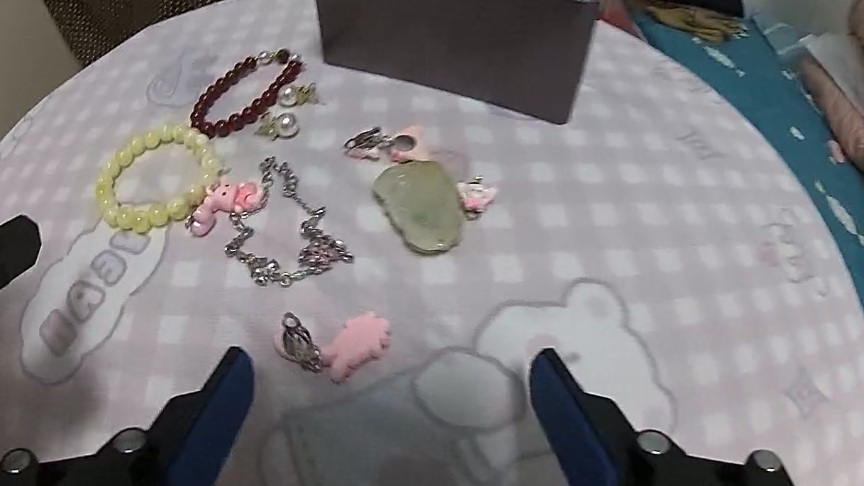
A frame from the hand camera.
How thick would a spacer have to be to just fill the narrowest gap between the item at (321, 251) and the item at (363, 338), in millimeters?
13
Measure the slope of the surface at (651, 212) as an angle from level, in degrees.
0
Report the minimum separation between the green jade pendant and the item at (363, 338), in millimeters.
29
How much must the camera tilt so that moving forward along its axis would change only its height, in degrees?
35
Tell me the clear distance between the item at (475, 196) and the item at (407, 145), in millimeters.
20
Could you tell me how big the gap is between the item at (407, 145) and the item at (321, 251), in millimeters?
39
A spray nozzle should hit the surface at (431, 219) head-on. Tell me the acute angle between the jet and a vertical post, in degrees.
6
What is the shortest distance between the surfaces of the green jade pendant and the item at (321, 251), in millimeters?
19
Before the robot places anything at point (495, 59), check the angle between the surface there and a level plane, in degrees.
89
